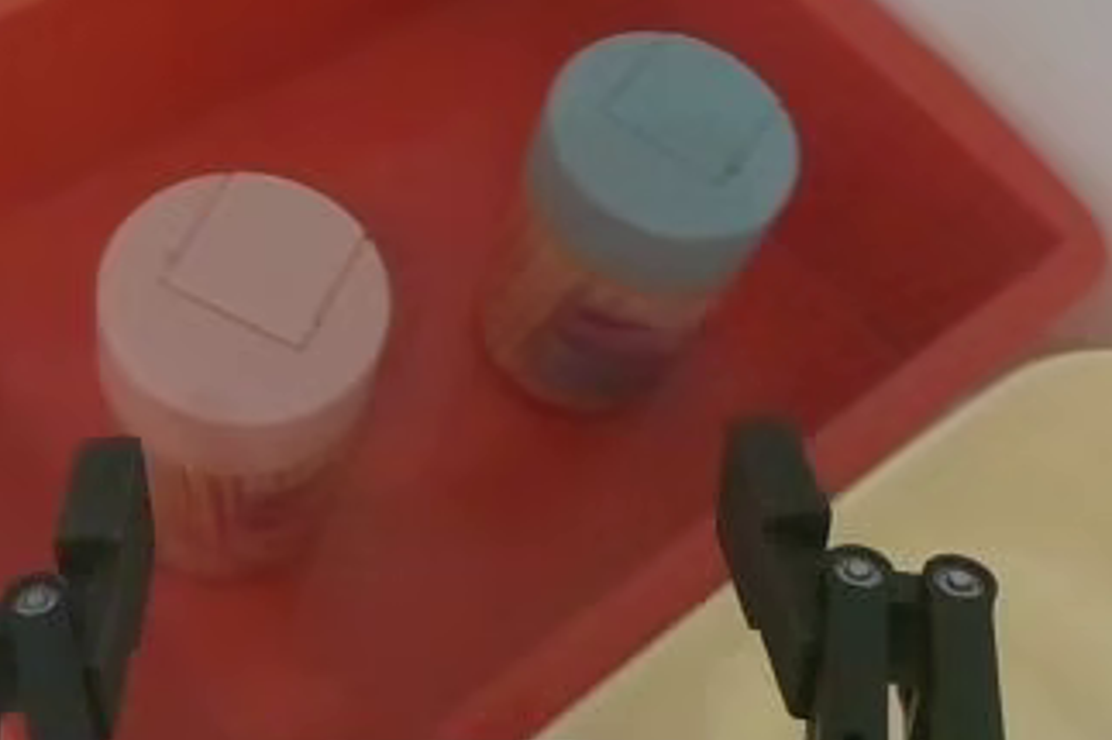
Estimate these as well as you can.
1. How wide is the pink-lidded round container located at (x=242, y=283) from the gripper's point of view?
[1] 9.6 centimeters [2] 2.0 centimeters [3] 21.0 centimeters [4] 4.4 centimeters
4
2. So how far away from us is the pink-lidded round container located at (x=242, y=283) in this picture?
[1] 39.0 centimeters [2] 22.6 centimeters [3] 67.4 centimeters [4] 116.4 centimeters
2
